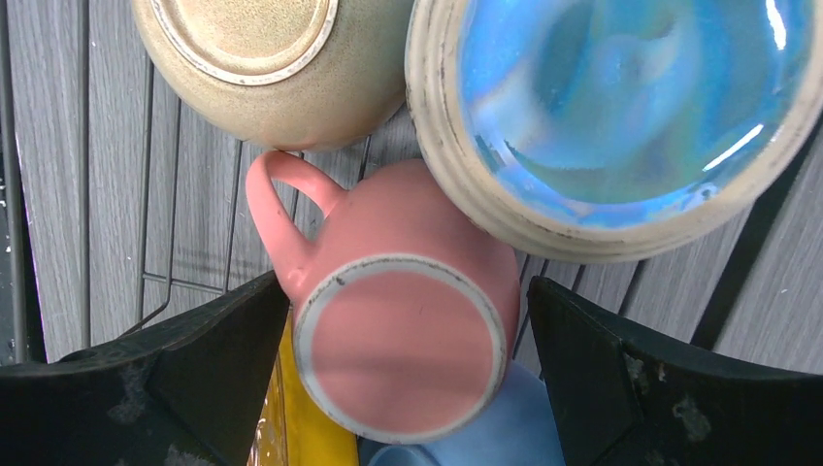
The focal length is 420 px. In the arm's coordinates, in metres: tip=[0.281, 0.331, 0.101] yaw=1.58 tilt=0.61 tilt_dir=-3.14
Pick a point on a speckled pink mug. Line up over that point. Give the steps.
Speckled pink mug: pixel (401, 285)
Spot straight below the gripper: (405, 281)
Gap right in the picture ≈ 0.000 m
Gap up in the picture ≈ 0.016 m
Picture right, in the arm's axes = (cos(yaw), sin(yaw)) = (cos(1.58), sin(1.58)) = (-0.009, 1.000)
Picture up, in the arm's axes = (-sin(yaw), cos(yaw)) = (-1.000, -0.009)
Move = gap right · picture right + gap up · picture up = 0.000 · (-0.009, 1.000) + 0.016 · (-1.000, -0.009) = (-0.016, 0.000) m
Goal = tip + move = (0.281, 0.331) + (-0.016, 0.000) = (0.265, 0.331) m
Distance to move = √((-0.016)² + 0.000²) = 0.016 m
Lined up already (within 0.02 m)? 0.016 < 0.02, so yes
